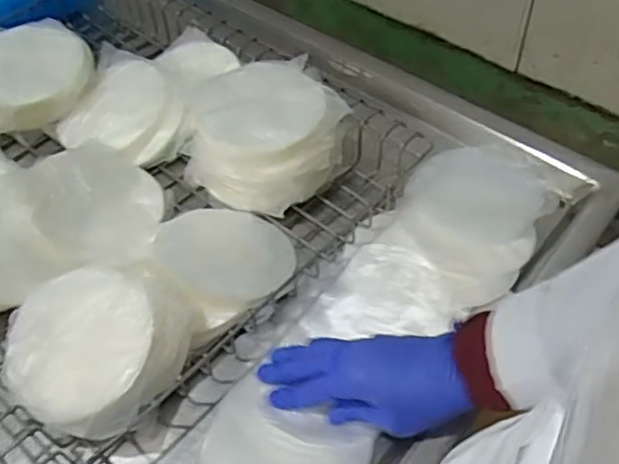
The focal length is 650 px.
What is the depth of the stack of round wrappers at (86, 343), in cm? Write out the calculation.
Edges: (5, 352), (189, 352)
True span ≈ 14.9 cm
Span in pixels = 189 − 5 = 184 px
Distance = focal length × true span ÷ span in pixels = 650 × 14.9 ÷ 184 = 52.6 cm
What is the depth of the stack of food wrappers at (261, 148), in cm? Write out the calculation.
Edges: (190, 140), (358, 140)
True span ≈ 16.6 cm
Span in pixels = 358 − 190 = 168 px
Distance = focal length × true span ÷ span in pixels = 650 × 16.6 ÷ 168 = 64.2 cm
